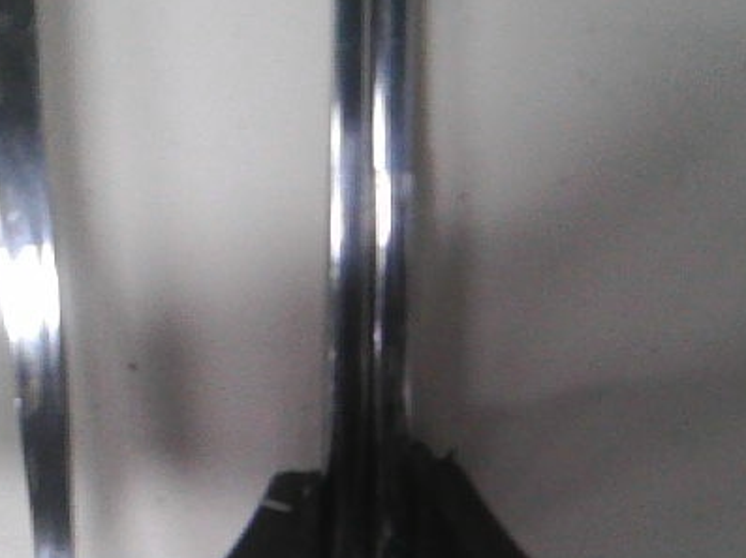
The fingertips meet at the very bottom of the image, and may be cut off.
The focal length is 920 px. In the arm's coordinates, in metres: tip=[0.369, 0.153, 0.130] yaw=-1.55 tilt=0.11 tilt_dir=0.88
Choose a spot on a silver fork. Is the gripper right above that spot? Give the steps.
Silver fork: at (19, 126)
Where the gripper would land: (381, 517)
Error right in the image ≈ -0.043 m
Error up in the image ≈ 0.052 m
Image right, in the arm's axes = (cos(yaw), sin(yaw)) = (cos(-1.55), sin(-1.55)) = (0.021, -1.000)
Image up, in the arm's axes = (-sin(yaw), cos(yaw)) = (1.000, 0.021)
Move = error right × image right + error up × image up = -0.043 × (0.021, -1.000) + 0.052 × (1.000, 0.021) = (0.051, 0.044) m
New position = tip + move = (0.369, 0.153) + (0.051, 0.044) = (0.420, 0.197) m
Distance to move = √(0.051² + 0.044²) = 0.067 m
Lined up (within 0.02 m)? 0.067 ≥ 0.02, so no
